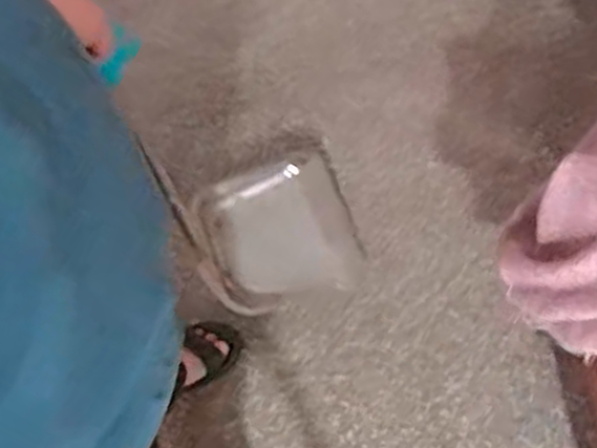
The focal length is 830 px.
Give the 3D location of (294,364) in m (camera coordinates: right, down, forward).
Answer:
(-0.007, 0.245, 1.454)

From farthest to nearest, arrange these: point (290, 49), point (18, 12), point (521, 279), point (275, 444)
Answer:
point (290, 49) → point (275, 444) → point (521, 279) → point (18, 12)

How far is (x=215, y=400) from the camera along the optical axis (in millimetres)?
1426

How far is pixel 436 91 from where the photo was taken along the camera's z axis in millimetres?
1716

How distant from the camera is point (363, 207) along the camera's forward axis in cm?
158.2

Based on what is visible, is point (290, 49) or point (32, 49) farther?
point (290, 49)

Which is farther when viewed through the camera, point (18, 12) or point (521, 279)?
point (521, 279)

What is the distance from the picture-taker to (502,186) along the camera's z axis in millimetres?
1585

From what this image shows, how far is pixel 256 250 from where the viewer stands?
1.434 meters

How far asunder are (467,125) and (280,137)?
37.8 centimetres

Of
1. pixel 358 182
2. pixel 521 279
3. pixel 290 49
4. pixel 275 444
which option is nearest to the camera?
pixel 521 279

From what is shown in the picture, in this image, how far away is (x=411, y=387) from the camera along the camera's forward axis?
1415 mm

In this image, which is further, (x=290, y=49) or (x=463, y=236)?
(x=290, y=49)

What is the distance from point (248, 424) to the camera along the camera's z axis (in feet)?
4.620

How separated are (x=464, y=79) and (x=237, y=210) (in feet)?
1.961

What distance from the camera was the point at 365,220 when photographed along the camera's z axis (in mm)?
1568

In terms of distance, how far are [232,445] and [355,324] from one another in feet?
0.971

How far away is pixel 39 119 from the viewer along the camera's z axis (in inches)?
12.83

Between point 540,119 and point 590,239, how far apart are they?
0.899 meters

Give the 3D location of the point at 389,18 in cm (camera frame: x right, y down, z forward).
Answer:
(19.9, -44.7, 180.5)

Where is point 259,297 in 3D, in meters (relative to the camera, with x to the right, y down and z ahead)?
(-0.064, 0.123, 1.399)

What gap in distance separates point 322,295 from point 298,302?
0.045 meters

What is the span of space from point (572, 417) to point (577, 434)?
0.103 feet
